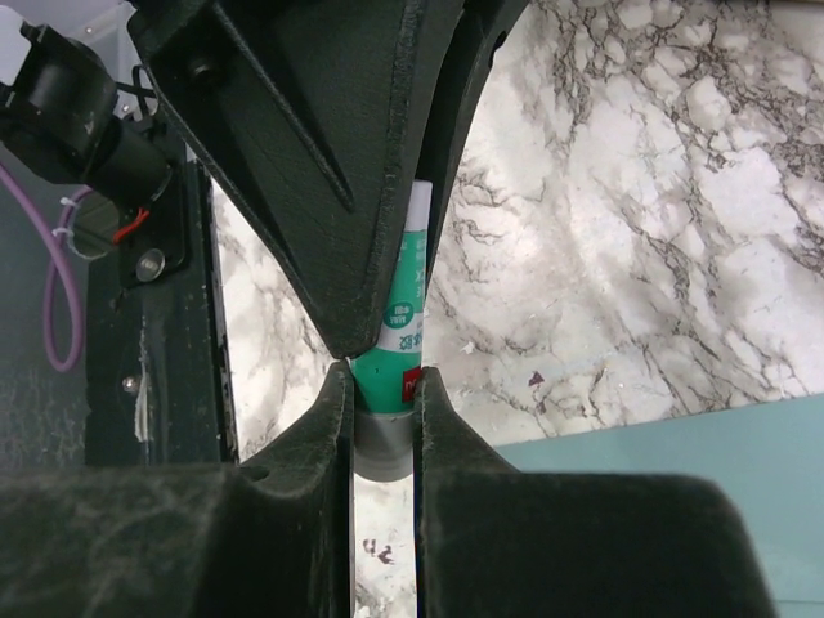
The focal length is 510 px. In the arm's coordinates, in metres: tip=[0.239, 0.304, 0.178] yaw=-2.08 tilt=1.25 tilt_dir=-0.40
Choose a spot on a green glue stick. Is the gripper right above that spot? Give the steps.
Green glue stick: pixel (388, 372)
Where the gripper would land: (396, 378)
Error right in the picture ≈ 0.005 m
Error up in the picture ≈ -0.003 m
Picture right, in the arm's axes = (cos(yaw), sin(yaw)) = (cos(-2.08), sin(-2.08)) = (-0.487, -0.873)
Picture up, in the arm's axes = (-sin(yaw), cos(yaw)) = (0.873, -0.487)
Move = error right · picture right + error up · picture up = 0.005 · (-0.487, -0.873) + (-0.003) · (0.873, -0.487) = (-0.005, -0.003) m
Target = tip + move = (0.239, 0.304) + (-0.005, -0.003) = (0.234, 0.301) m
Distance to move = √((-0.005)² + (-0.003)²) = 0.006 m
Lined up (within 0.02 m)? 0.006 < 0.02, so yes
